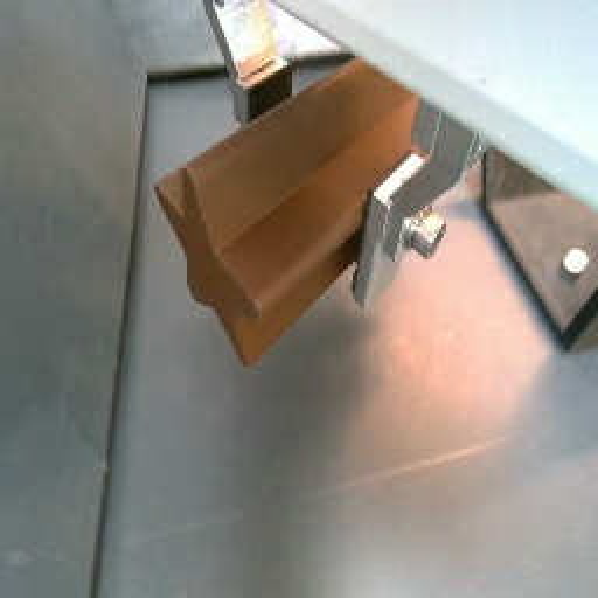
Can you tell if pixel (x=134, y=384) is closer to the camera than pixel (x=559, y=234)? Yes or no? Yes.
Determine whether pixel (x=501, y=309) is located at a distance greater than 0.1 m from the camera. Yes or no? Yes.
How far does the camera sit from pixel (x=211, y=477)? 0.14 m.
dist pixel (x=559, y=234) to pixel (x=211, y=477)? 0.21 m.
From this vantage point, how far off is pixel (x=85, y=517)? 0.13 m.
